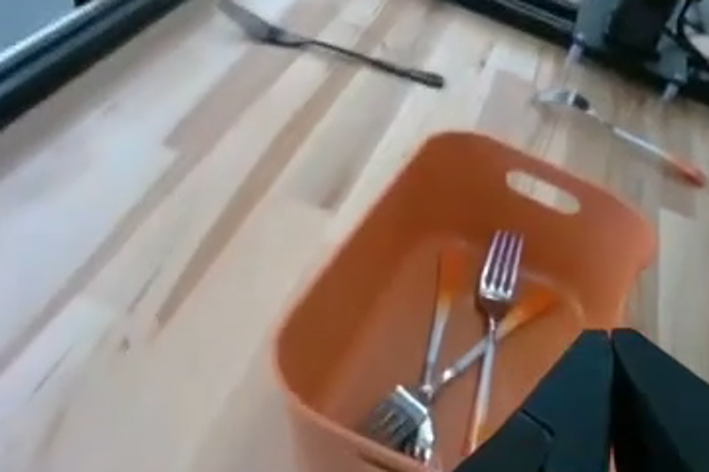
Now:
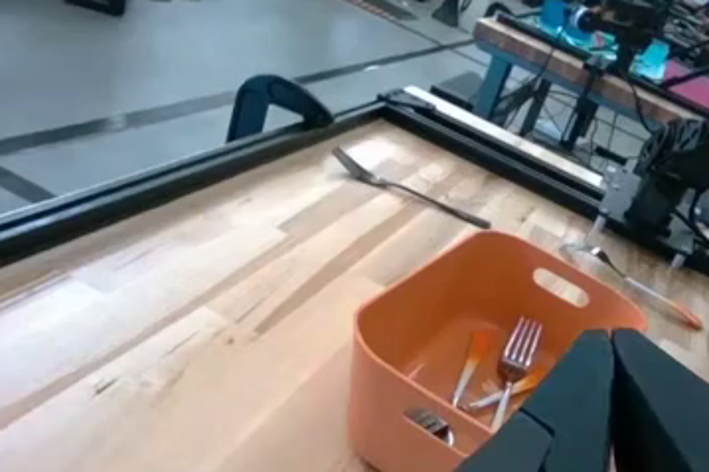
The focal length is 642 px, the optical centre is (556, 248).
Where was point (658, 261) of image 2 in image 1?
[647, 94]
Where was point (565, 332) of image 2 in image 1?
[551, 244]
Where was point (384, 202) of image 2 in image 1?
[302, 72]
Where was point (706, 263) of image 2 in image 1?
[703, 91]
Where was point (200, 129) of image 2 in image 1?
out of view
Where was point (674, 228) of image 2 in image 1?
[663, 49]
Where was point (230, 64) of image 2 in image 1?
out of view
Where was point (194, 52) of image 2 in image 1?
out of view
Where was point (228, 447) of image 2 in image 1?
out of view
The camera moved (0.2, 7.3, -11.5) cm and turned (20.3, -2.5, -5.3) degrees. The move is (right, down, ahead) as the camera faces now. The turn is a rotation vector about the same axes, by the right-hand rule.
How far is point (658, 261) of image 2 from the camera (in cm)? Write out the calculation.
Same point in image 1: (647, 94)
Lens distortion: small
With the camera's turn undone = (647, 94) rotated by (-20.3, 2.5, 5.3) degrees = (677, 334)
Parallax in y = 334 - 261 = 73 px
Pixels from centre = 334 - 248 = 86 px
Depth = (focal length * move down - pixels from centre * move ahead) / parallax = (642 * 7.3 - 86 * (-11.5)) / 73 = (4686.6 - (-989)) / 73 = 5675.6 / 73 = 77.7 cm
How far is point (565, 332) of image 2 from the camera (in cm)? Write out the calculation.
Same point in image 1: (551, 244)
Lens distortion: small
With the camera's turn undone = (551, 244) rotated by (-20.3, 2.5, 5.3) degrees = (569, 482)
Parallax in y = 482 - 332 = 150 px
Pixels from centre = 482 - 248 = 234 px
Depth = (focal length * move down - pixels from centre * move ahead) / parallax = (642 * 7.3 - 234 * (-11.5)) / 150 = (4686.6 - (-2691)) / 150 = 7377.6 / 150 = 49.2 cm
